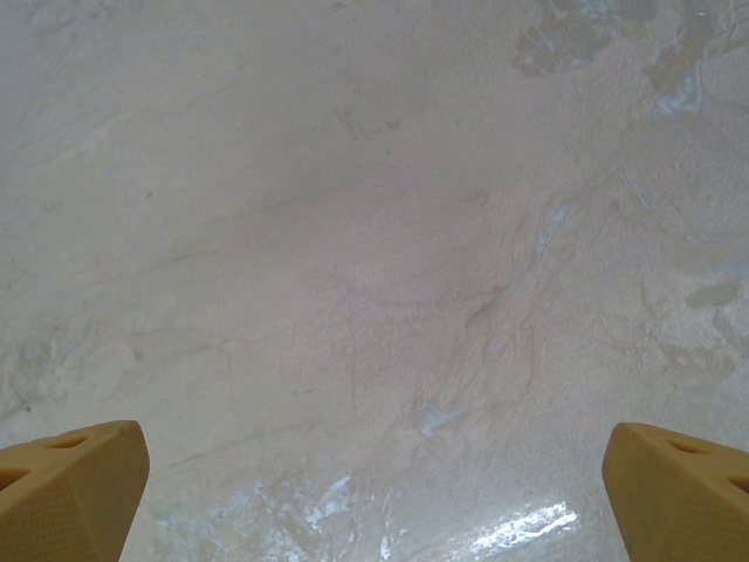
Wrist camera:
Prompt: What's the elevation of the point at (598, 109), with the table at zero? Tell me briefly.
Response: It's 0.0cm up.

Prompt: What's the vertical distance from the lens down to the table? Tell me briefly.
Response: The camera is at 19.9cm.

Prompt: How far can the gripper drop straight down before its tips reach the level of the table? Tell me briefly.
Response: The tips are 10.5cm up.

